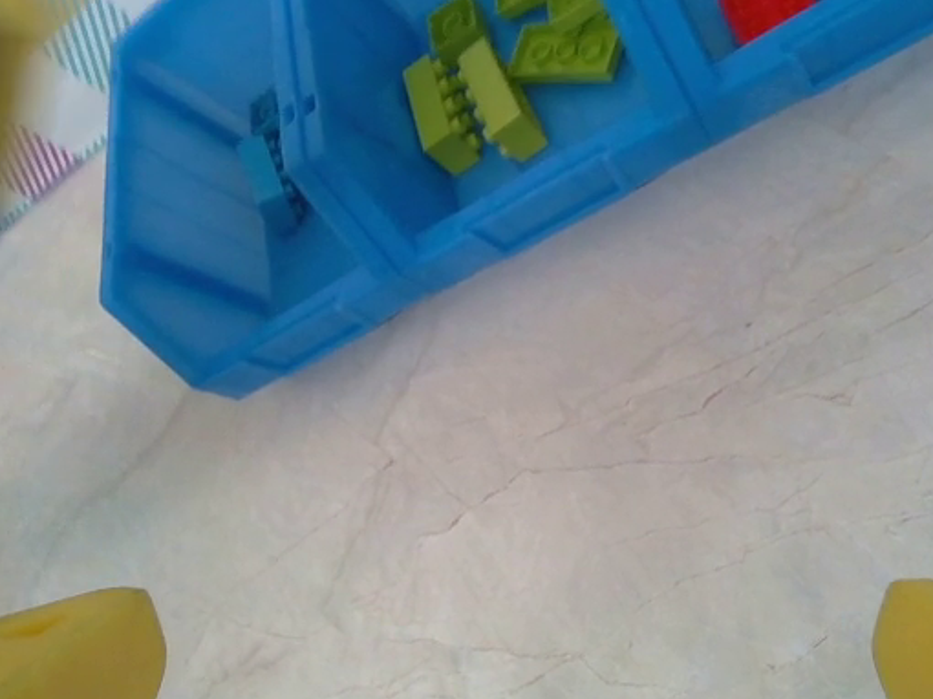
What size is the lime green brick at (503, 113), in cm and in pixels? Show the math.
Actual size ≈ 7.0 cm
Edges: (470, 47), (526, 158)
Size in pixels = √((526 - 470)² + (158 - 47)²) = 124 px
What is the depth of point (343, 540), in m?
0.39
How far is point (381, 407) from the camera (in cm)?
40.5
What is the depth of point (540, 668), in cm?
31.4
